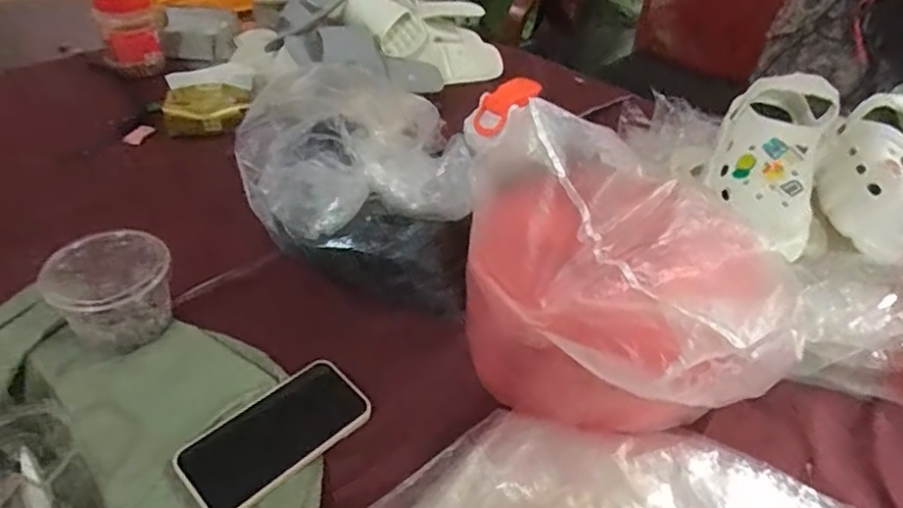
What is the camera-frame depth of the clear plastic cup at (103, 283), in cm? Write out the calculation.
Edges: (35, 285), (169, 285)
Real size across the view ≈ 13.5 cm
Apparent size = 169 - 35 = 134 px
Focal length ≈ 620 px
Distance = focal length * real size / apparent size = 620 * 13.5 / 134 = 62.5 cm
